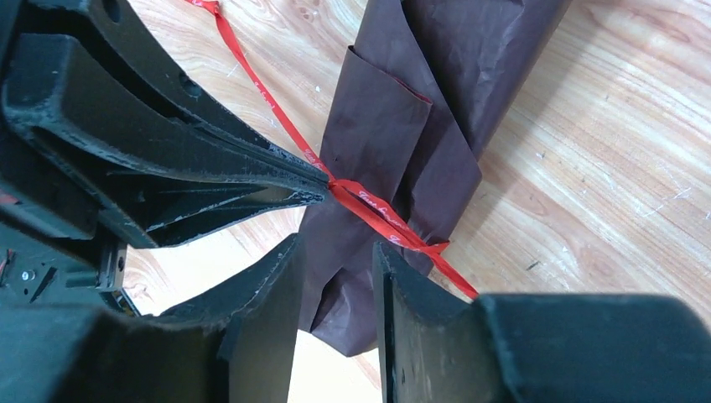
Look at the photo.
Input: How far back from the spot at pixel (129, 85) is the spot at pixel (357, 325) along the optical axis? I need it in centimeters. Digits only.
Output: 9
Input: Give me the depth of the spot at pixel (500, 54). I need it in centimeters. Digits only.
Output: 15
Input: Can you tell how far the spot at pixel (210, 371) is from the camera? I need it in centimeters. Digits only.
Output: 6
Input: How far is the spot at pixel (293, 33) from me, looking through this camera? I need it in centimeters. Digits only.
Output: 24
